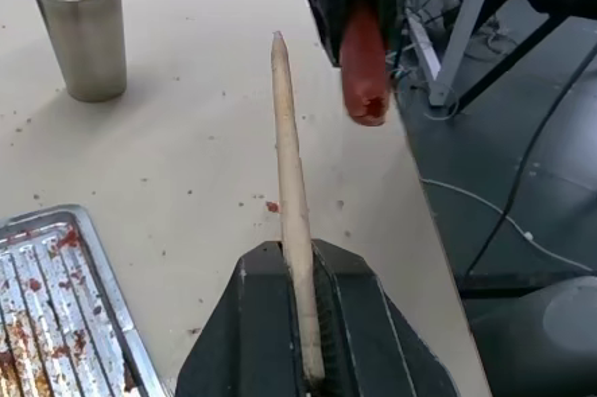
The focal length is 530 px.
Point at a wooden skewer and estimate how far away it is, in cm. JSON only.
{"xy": [293, 201], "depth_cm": 9.9}
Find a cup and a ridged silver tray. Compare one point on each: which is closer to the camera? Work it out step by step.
Cup: at (84, 26), depth ≈ 36.3 cm
Ridged silver tray: at (11, 308), depth ≈ 27.3 cm
Compare the depths: 27.3 < 36.3
Answer: ridged silver tray
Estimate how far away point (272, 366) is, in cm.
6.3
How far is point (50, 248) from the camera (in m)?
0.299
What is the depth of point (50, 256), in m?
0.295
